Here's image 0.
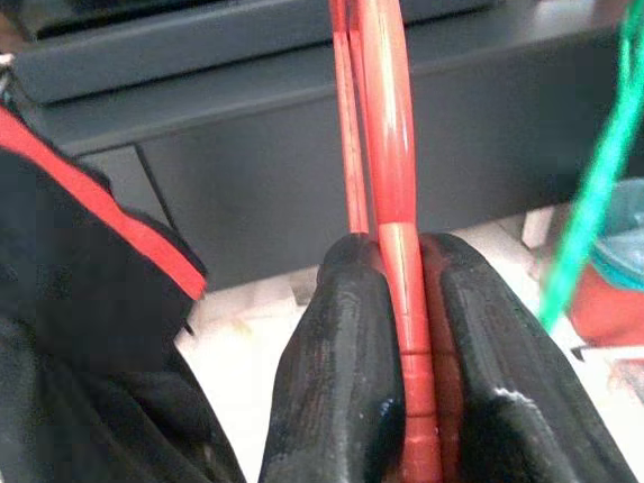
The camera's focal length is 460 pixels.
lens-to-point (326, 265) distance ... 82 millimetres
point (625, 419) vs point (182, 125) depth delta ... 182 millimetres
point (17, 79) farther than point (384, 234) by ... 616 millimetres
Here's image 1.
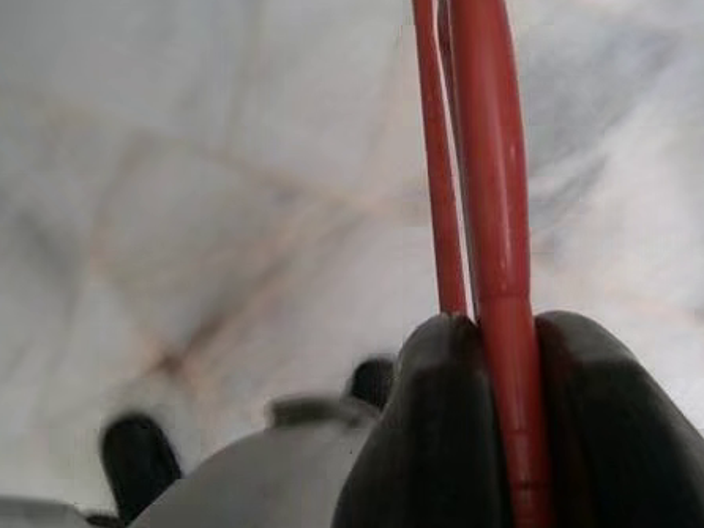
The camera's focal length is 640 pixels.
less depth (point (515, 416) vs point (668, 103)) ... Point (515, 416)
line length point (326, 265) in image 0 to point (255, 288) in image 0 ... 1097 millimetres
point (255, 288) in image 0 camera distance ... 1160 millimetres
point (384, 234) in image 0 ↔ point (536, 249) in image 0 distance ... 1169 millimetres
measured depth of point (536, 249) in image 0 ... 1127 millimetres
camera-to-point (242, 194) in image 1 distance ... 655 millimetres
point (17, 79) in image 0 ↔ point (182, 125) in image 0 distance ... 306 millimetres
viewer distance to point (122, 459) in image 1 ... 665 millimetres
